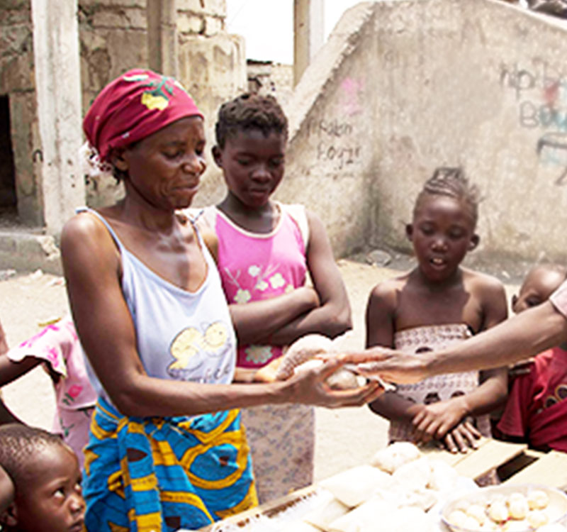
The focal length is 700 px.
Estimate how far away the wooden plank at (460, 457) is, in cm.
209.2
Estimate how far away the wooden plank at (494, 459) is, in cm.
204.1
